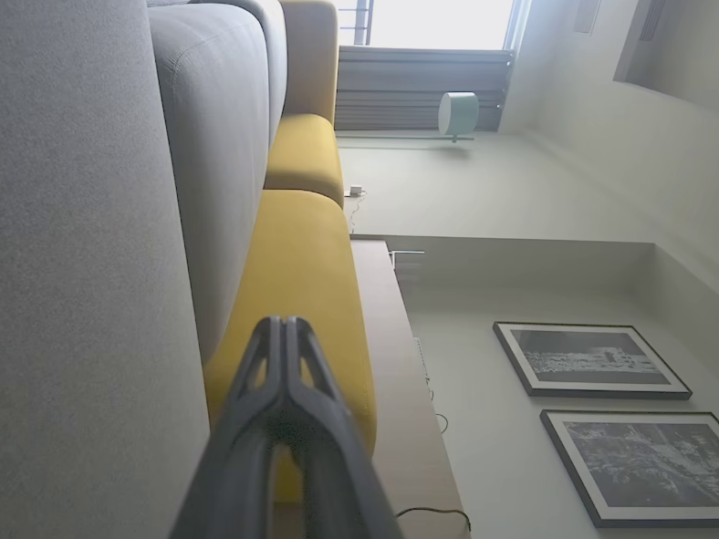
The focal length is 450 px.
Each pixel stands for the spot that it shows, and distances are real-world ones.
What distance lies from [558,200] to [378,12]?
1619mm

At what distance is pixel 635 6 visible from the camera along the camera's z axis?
7.789 ft

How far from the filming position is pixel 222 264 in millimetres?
798

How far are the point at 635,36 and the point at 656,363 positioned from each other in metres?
1.590

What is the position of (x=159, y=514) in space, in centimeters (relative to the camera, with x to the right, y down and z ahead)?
(-18.1, 22.5, 38.3)

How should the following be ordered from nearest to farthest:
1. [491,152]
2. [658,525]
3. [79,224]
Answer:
[79,224]
[658,525]
[491,152]

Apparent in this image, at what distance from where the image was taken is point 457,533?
0.997 meters

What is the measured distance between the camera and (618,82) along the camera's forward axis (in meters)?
2.485

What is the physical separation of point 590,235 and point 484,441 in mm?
1092

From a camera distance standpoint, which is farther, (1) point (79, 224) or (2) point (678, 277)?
(2) point (678, 277)

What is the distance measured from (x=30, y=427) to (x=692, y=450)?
1.763 m

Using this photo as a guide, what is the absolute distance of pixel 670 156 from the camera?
2207 millimetres

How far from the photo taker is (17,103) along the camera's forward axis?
174 mm

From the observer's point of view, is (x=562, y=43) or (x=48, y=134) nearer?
(x=48, y=134)

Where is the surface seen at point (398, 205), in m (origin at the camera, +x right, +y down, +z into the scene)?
(0.170, -0.295, 2.095)

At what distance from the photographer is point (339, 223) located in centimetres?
144.5

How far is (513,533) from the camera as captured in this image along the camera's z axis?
1.179 metres

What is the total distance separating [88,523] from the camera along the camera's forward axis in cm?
25.4

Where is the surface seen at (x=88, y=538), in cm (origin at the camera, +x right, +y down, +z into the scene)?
(-16.9, 17.2, 25.6)

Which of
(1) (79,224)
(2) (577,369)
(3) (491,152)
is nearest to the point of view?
(1) (79,224)

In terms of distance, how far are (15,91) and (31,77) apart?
16 mm

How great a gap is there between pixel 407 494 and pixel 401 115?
2559mm

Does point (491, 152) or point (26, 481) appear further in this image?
point (491, 152)
